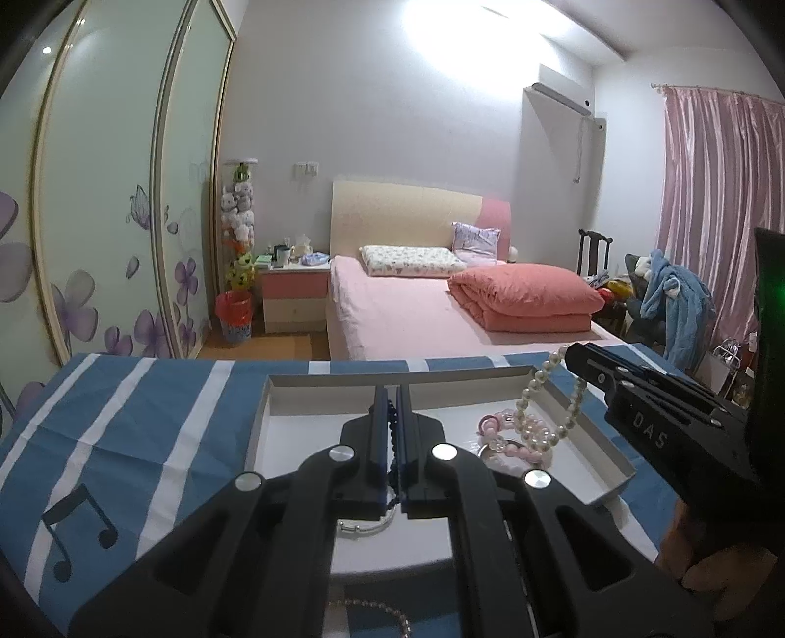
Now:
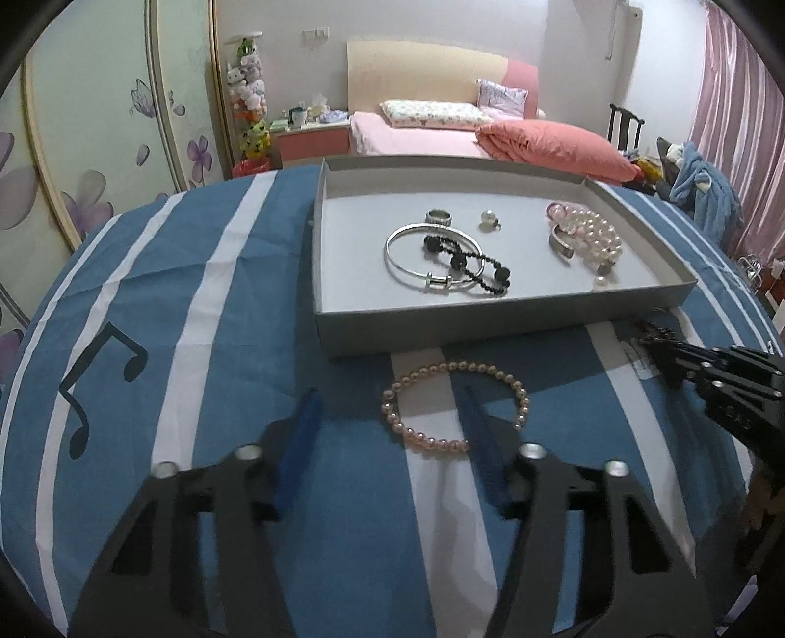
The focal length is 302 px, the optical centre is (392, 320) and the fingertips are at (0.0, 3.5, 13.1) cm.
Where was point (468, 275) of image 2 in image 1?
[378, 521]
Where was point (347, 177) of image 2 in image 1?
[290, 393]
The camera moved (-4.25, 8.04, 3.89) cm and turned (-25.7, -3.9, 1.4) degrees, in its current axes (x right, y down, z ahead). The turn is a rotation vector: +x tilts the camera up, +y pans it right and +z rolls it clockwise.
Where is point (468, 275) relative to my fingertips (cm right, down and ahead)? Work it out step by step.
In image 1: (378, 521)
Lens distortion: too large to triangulate
Depth ~ 18.5 cm
Right of the camera ~ 4.8 cm
Down from the camera ~ -2.8 cm
From the fingertips = (right, down, depth) - fingertips = (4.8, -2.8, 18.5) - (0.0, 3.5, 13.1) = (4.8, -6.3, 5.4) cm
Between the fingers? no
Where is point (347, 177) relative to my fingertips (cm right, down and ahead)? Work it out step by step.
In image 1: (290, 393)
Lens distortion: too large to triangulate
Depth ~ 26.8 cm
Right of the camera ~ -4.4 cm
Down from the camera ~ -13.9 cm
From the fingertips = (right, down, depth) - fingertips = (-4.4, -13.9, 26.8) - (0.0, 3.5, 13.1) = (-4.4, -17.4, 13.7) cm
Between the fingers? no
